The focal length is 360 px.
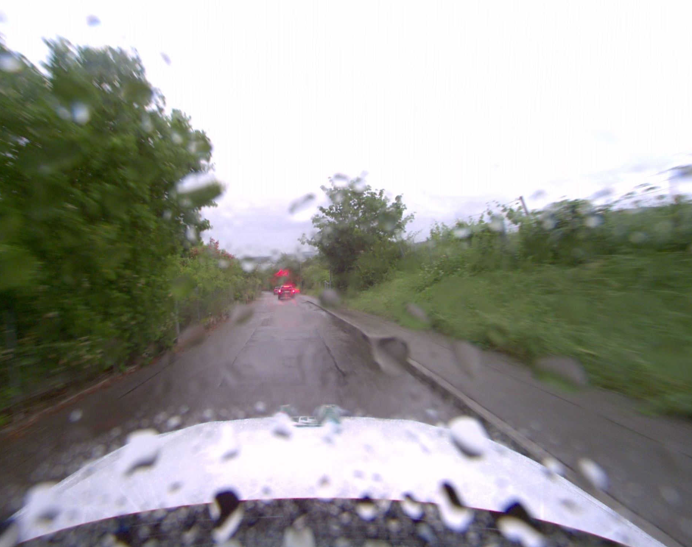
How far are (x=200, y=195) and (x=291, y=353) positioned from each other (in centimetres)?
372

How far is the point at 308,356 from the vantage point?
7.19 meters

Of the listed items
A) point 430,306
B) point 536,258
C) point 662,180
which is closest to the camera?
point 662,180

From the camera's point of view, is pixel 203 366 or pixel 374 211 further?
pixel 374 211

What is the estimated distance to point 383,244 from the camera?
21.2 meters

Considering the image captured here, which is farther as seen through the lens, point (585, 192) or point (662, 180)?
point (585, 192)

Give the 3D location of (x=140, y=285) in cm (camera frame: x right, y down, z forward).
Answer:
(-342, 19, 555)

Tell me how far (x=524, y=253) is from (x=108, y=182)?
31.8 feet

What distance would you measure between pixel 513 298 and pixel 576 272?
1.47m

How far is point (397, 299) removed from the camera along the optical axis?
524 inches

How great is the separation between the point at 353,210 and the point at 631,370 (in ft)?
57.5

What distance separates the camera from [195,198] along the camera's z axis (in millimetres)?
7099

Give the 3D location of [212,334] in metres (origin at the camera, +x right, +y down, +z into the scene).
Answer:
(-3.98, 1.78, 10.10)

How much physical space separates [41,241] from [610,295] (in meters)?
7.84

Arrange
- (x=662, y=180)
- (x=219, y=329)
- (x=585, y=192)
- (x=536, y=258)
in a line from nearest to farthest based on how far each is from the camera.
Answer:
(x=662, y=180)
(x=585, y=192)
(x=536, y=258)
(x=219, y=329)

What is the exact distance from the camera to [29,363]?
12.6 ft

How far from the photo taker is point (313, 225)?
69.8ft

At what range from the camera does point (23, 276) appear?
2.96 meters

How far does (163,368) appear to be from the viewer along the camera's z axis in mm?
6185

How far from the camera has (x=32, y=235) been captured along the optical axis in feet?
11.8

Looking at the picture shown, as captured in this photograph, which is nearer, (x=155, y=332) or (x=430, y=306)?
(x=155, y=332)

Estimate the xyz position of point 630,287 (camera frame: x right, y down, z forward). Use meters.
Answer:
(4.20, 0.21, 5.92)

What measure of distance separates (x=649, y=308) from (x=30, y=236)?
7.73 m
